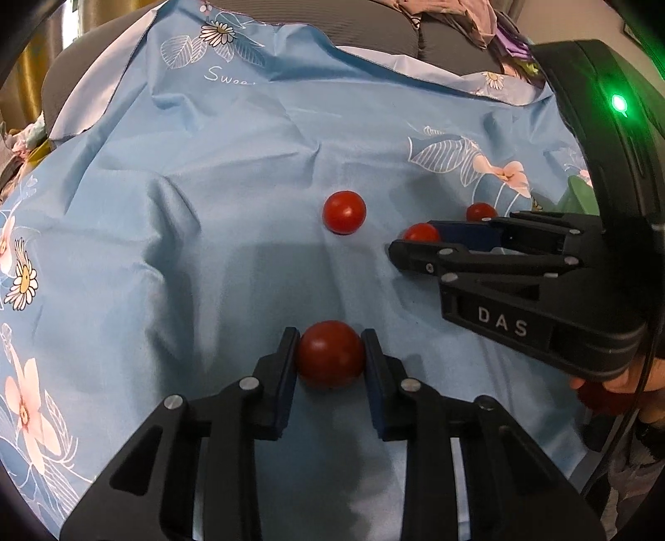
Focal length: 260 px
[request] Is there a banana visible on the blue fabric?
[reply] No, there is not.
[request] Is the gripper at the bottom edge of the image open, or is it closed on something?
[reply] The gripper is closed on a round red tomato held between its two jaws.
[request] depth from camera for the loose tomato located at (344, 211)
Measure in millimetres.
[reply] 150
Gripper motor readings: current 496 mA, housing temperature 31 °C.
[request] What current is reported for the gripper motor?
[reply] The reported gripper motor current is 496 mA.
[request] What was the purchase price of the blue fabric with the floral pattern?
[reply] The purchase price of the fabric cannot be determined from the photograph.
